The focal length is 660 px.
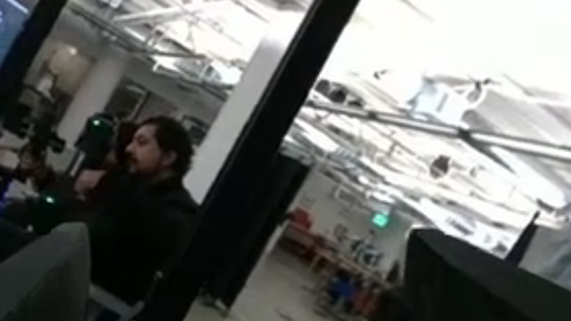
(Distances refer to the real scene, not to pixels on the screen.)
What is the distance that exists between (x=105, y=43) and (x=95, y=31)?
0.127m

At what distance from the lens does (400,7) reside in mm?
4456

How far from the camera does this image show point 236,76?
5.300m

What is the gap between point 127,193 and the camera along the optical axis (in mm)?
2012

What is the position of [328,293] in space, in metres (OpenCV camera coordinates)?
(0.308, 1.024, 5.231)

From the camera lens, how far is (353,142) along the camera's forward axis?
5.410 metres

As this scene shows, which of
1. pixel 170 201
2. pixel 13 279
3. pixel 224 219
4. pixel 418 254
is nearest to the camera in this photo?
pixel 13 279

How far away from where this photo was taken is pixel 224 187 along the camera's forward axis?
693 mm

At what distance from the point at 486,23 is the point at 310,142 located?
1755 mm

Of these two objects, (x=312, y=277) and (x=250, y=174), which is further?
(x=312, y=277)

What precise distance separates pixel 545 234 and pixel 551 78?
1.832m

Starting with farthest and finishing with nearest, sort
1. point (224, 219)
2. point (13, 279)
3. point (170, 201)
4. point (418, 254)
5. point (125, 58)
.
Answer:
point (125, 58) → point (170, 201) → point (224, 219) → point (418, 254) → point (13, 279)

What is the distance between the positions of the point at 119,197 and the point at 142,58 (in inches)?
132.48

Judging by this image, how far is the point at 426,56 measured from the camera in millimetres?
4889

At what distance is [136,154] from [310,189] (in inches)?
137.49

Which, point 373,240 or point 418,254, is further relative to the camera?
point 373,240

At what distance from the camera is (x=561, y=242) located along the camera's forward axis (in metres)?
2.809

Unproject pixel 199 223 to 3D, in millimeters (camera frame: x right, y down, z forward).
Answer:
(-92, 67, 693)

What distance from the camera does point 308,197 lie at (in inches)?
213.51

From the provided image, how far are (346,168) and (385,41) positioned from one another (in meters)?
1.075

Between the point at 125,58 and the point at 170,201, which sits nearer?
the point at 170,201

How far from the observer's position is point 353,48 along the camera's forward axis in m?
5.138

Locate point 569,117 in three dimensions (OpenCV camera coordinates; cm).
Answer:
(181.4, -28.1, 459.4)
